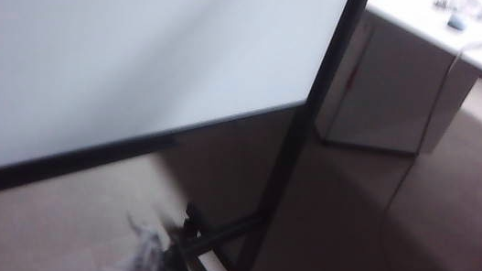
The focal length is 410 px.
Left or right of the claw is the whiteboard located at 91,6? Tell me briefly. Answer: Left, I think.
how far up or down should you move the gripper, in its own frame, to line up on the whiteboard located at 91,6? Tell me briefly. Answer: You'd move 2.7in down.
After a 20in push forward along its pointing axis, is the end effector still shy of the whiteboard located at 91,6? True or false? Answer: false
